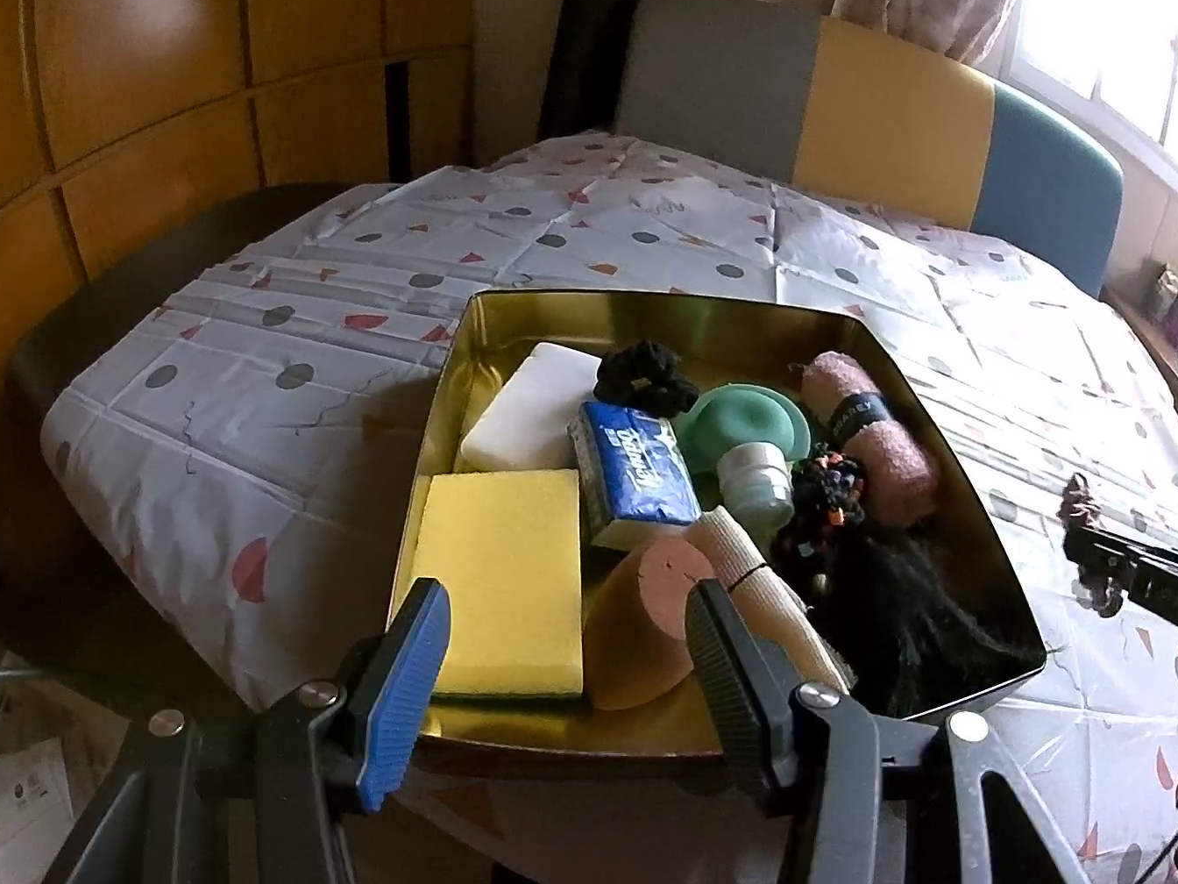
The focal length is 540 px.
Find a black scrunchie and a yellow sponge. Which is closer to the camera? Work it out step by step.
Black scrunchie: pixel (645, 377), depth ≈ 28.4 cm
Yellow sponge: pixel (505, 579), depth ≈ 20.3 cm
Compare the depths: 20.3 < 28.4
Closer: yellow sponge
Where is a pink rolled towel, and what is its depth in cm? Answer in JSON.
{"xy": [877, 438], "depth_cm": 26.6}
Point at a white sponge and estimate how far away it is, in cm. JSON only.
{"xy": [535, 417], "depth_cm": 29.1}
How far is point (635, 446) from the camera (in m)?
0.255
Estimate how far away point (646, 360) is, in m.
0.283
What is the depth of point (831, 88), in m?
0.766
